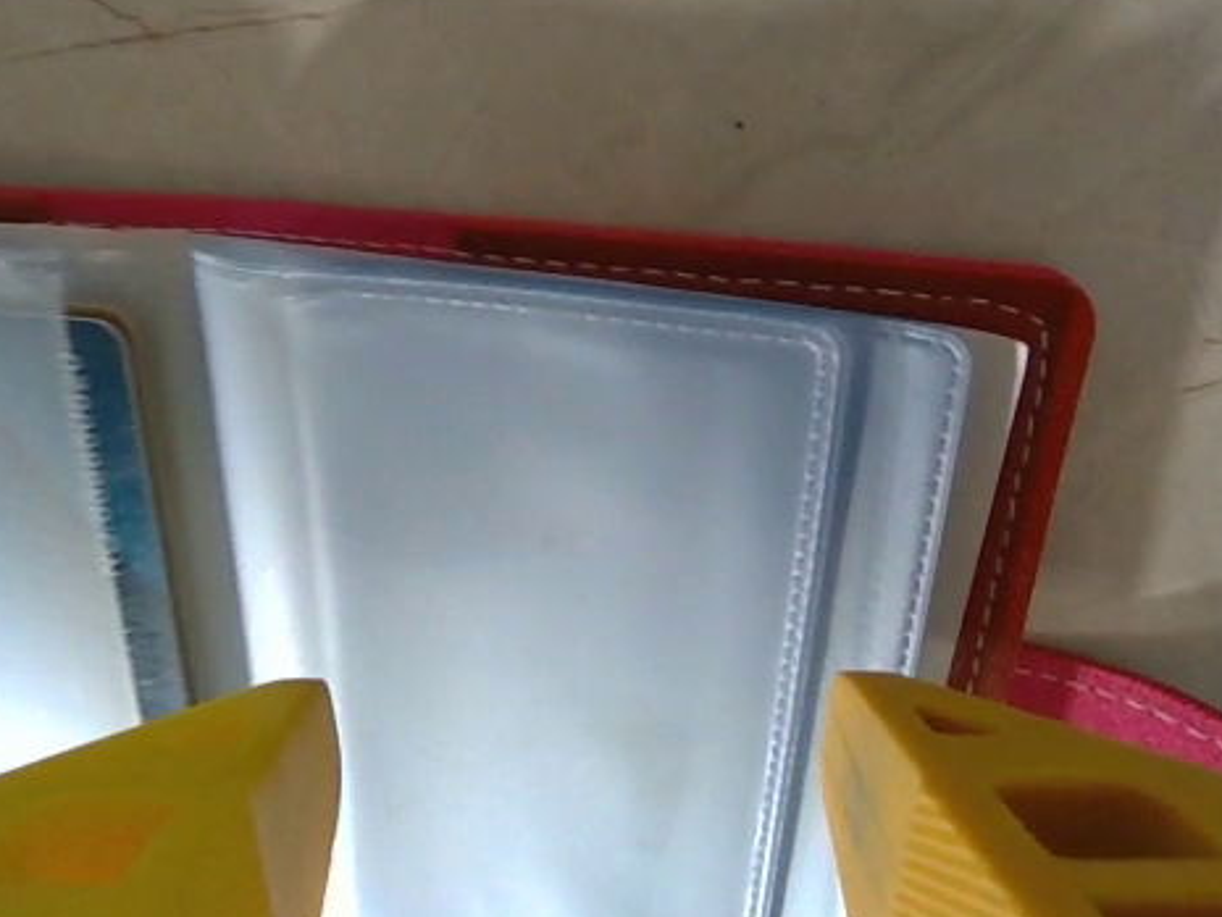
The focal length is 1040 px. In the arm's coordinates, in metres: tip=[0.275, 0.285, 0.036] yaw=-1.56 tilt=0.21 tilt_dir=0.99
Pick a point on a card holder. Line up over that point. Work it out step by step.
Card holder: at (558, 524)
Where the gripper would land: (599, 646)
Offset right in the image: about -0.004 m
Offset up in the image: about 0.015 m
Image right, in the arm's axes = (cos(yaw), sin(yaw)) = (cos(-1.56), sin(-1.56)) = (0.011, -1.000)
Image up, in the arm's axes = (-sin(yaw), cos(yaw)) = (1.000, 0.011)
Move = offset right * image right + offset up * image up = -0.004 * (0.011, -1.000) + 0.015 * (1.000, 0.011) = (0.015, 0.004) m
New position = tip + move = (0.275, 0.285) + (0.015, 0.004) = (0.290, 0.289) m
Distance to move = sqrt(0.015^2 + 0.004^2) = 0.016 m
Already lined up (within 0.02 m)? 0.016 < 0.02, so yes
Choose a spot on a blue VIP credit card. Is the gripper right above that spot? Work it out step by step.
Blue VIP credit card: at (103, 353)
Where the gripper would land: (599, 646)
Offset right in the image: about -0.049 m
Offset up in the image: about 0.031 m
Image right, in the arm's axes = (cos(yaw), sin(yaw)) = (cos(-1.56), sin(-1.56)) = (0.011, -1.000)
Image up, in the arm's axes = (-sin(yaw), cos(yaw)) = (1.000, 0.011)
Move = offset right * image right + offset up * image up = -0.049 * (0.011, -1.000) + 0.031 * (1.000, 0.011) = (0.030, 0.049) m
New position = tip + move = (0.275, 0.285) + (0.030, 0.049) = (0.305, 0.334) m
Distance to move = sqrt(0.030^2 + 0.049^2) = 0.057 m
Lined up (within 0.02 m)? 0.057 >= 0.02, so no
